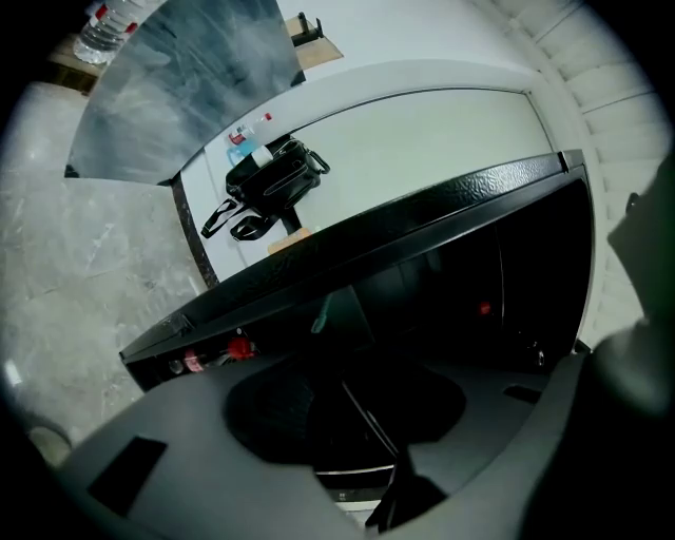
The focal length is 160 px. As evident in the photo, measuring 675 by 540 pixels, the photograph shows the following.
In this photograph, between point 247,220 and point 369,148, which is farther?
point 369,148

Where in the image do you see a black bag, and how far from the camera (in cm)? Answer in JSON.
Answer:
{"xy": [268, 186], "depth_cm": 48.8}

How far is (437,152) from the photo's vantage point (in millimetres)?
615

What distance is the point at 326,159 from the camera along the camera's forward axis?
671mm

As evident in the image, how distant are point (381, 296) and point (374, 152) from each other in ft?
2.204

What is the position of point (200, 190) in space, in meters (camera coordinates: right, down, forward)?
(-0.614, -0.348, 0.528)

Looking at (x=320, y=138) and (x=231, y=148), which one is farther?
(x=320, y=138)

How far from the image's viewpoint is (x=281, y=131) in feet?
2.065

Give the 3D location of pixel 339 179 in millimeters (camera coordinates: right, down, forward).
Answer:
(-4, -416, 684)

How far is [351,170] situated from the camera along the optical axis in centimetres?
67.1

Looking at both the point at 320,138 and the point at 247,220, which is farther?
the point at 320,138

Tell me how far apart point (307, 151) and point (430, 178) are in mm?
576

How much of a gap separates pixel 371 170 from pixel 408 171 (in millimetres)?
177

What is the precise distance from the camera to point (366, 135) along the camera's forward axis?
63.4 cm

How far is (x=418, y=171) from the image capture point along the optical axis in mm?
644

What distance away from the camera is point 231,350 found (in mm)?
165

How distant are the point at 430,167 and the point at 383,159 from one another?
0.238 m

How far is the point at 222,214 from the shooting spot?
1.650 ft
